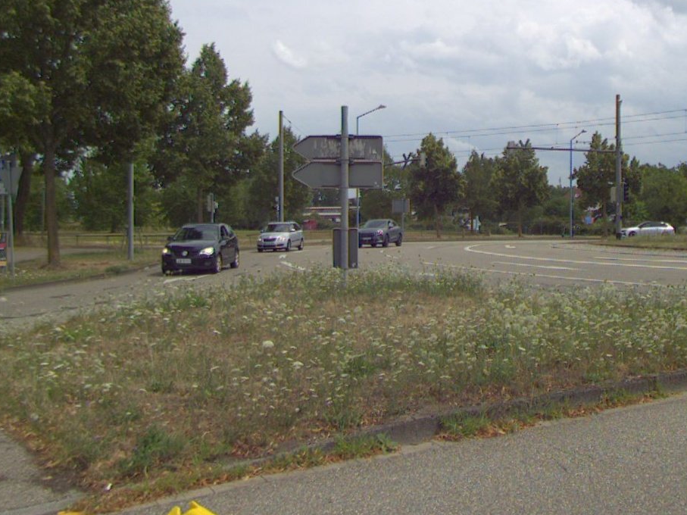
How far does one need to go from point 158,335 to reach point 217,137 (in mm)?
33256

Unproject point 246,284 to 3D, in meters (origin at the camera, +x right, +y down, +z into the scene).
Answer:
(-1.71, 0.45, 13.59)

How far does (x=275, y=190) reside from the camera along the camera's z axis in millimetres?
60008

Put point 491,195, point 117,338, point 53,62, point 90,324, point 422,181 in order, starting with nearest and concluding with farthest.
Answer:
point 117,338 < point 90,324 < point 53,62 < point 422,181 < point 491,195

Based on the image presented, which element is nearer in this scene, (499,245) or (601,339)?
(601,339)

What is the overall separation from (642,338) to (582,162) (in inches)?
2813

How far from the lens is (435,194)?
69.6m

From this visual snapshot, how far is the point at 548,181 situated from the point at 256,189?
2923 cm

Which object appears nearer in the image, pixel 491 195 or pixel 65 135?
pixel 65 135

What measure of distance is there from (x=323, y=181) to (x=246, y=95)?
30.2m

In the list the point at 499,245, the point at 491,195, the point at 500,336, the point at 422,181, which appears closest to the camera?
the point at 500,336

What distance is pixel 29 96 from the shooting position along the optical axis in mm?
20821

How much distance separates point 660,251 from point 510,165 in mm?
47872

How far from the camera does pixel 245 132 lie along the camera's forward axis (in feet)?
146

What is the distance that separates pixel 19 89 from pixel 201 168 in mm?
20977

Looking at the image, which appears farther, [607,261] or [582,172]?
[582,172]

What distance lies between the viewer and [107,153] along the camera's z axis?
88.6 feet

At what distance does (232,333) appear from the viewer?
856cm

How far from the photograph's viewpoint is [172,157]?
40607 mm

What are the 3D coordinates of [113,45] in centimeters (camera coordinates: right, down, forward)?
(-646, -583, 2144)

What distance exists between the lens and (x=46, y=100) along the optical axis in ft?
69.1

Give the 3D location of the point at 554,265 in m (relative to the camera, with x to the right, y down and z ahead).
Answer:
(5.71, 0.20, 19.69)

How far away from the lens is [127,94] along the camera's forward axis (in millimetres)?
22306
